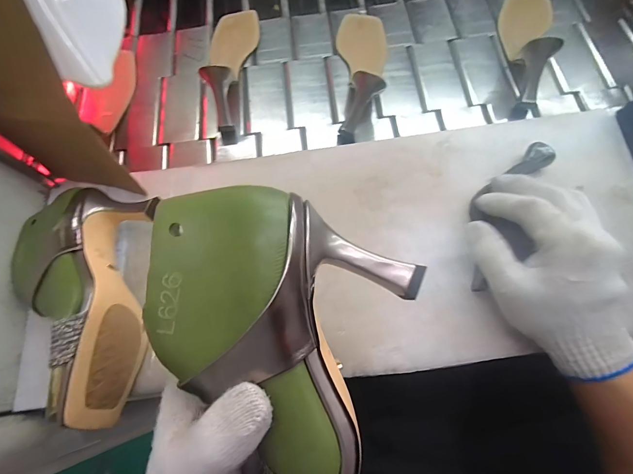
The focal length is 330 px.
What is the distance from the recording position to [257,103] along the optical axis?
0.482m

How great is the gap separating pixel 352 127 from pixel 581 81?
34.2cm

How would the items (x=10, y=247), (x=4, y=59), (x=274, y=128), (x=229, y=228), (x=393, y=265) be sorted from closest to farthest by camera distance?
1. (x=229, y=228)
2. (x=393, y=265)
3. (x=4, y=59)
4. (x=10, y=247)
5. (x=274, y=128)

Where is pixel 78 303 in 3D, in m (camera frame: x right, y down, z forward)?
(-0.189, 0.053, 0.255)

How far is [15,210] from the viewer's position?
32.8cm

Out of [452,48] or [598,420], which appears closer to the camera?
[598,420]

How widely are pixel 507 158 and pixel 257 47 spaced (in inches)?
15.78

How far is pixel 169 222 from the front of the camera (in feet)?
0.581

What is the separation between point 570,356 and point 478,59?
43.1cm

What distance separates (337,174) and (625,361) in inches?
11.45

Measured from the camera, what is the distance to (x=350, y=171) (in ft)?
1.224

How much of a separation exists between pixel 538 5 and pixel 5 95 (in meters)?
0.699

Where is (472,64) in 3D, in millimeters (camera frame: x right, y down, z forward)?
(232, -258, 500)

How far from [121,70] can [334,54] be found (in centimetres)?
33.7

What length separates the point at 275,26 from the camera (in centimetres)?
53.5

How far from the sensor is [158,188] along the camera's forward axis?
377 mm

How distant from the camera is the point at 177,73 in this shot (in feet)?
1.651

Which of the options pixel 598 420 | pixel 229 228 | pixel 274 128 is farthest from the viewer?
pixel 274 128

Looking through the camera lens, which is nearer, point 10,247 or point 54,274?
point 54,274

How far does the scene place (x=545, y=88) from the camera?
0.478 m

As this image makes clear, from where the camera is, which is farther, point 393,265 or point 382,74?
point 382,74

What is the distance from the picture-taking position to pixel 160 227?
0.176m

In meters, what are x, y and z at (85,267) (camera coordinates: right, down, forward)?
(-0.199, 0.027, 0.277)
